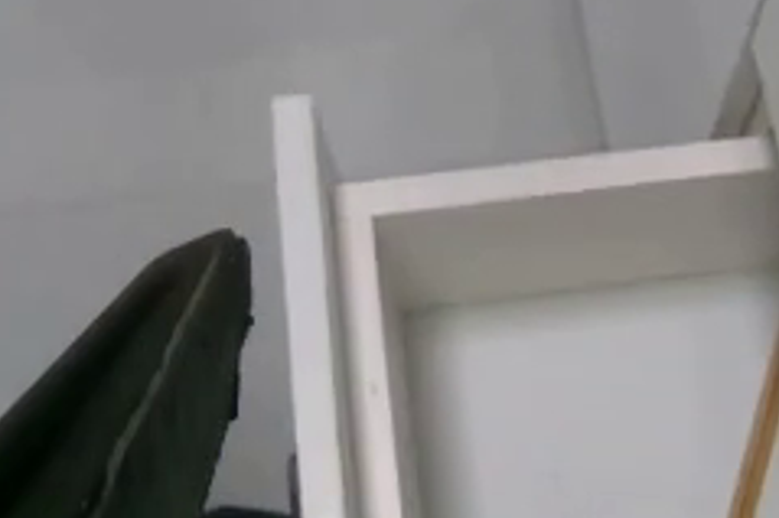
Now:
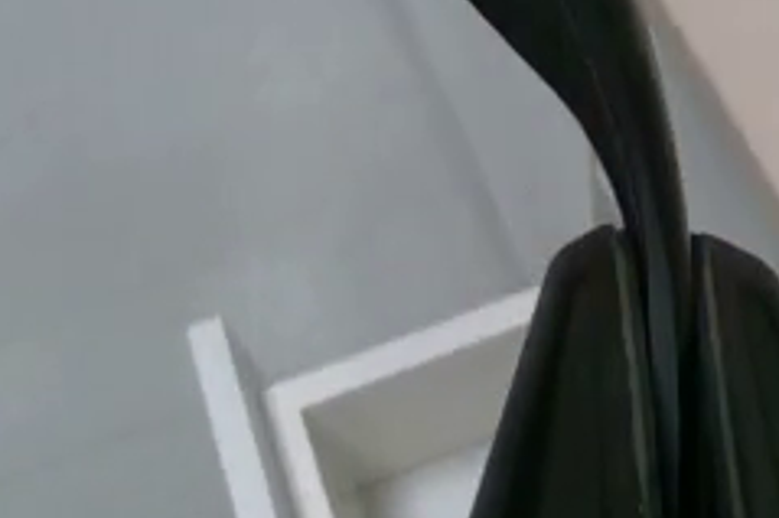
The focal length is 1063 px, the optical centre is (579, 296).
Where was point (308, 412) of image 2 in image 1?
[379, 219]
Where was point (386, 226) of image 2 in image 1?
[470, 48]
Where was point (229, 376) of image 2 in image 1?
[308, 157]
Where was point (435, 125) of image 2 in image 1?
out of view
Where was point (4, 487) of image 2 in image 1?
[25, 219]
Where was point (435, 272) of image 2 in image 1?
[510, 108]
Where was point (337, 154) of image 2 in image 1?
out of view
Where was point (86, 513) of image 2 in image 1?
[103, 266]
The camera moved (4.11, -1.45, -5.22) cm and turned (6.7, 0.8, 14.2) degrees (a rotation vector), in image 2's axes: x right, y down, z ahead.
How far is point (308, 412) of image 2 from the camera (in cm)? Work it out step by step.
In image 1: (379, 219)
Lens distortion: small
Corrected for the turn = (379, 219) rotated by (-6.7, -0.8, -14.2) degrees = (366, 396)
Disparity in x = 366 - 308 = 58 px
Pixels from centre = 366 - 579 = -213 px
Depth = (focal length × move right - pixels from centre × move ahead) / disparity = (1063 × 4.11 - (-213) × (-5.22)) / 58 = (4368.93 - 1111.86) / 58 = 3257.07 / 58 = 56.2 cm
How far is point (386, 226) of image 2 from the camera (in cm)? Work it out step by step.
In image 1: (470, 48)
Lens distortion: small
Corrected for the turn = (470, 48) rotated by (-6.7, -0.8, -14.2) degrees = (416, 210)
Disparity in x = 416 - 386 = 30 px
Pixels from centre = 416 - 579 = -163 px
Depth = (focal length × move right - pixels from centre × move ahead) / disparity = (1063 × 4.11 - (-163) × (-5.22)) / 30 = (4368.93 - 850.86) / 30 = 3518.07 / 30 = 117.3 cm
